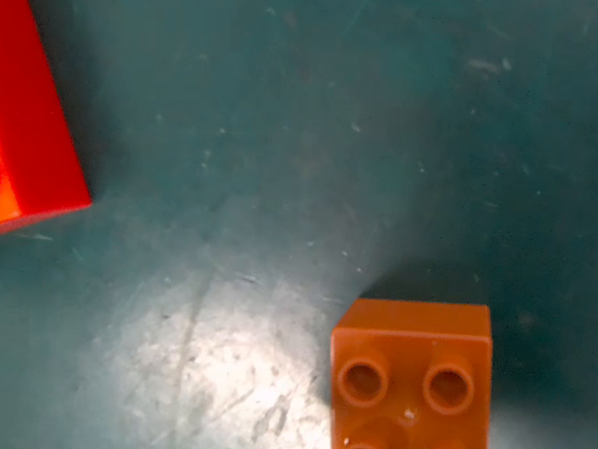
Range to pixel 532,447?
A. 0.200 m B. 0.105 m C. 0.381 m D. 0.055 m
B
Does the camera see pixel 364,366 from a shorter distance than pixel 20,28?
A. Yes B. No
A
between the orange brick located at 411,397 and pixel 181,28 which is further from camera
A. pixel 181,28 B. the orange brick located at 411,397
A
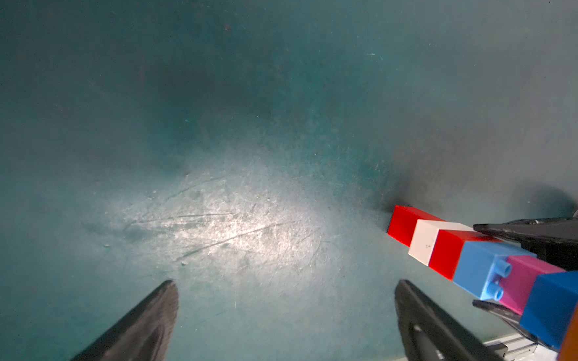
Range to pixel 367,259?
A. 0.152 m B. 0.239 m
B
Does the camera see the Lego carrot located at 484,271 from a shorter distance than pixel 82,227?
A. Yes B. No
B
between pixel 117,301 and pixel 400,113 which is further from camera
A. pixel 117,301 B. pixel 400,113
B
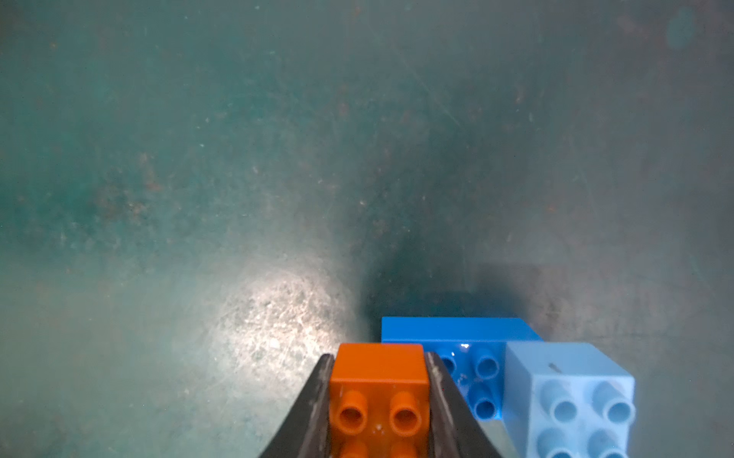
Range to the dark-blue brick located at 457,331?
A. 0.063 m B. 0.104 m
B
Does the camera see the light-blue brick located at 567,380 from a shorter distance than pixel 426,213?
A. Yes B. No
A
between pixel 523,29 and the small orange brick located at 379,380 which is further from camera
A. pixel 523,29 B. the small orange brick located at 379,380
A
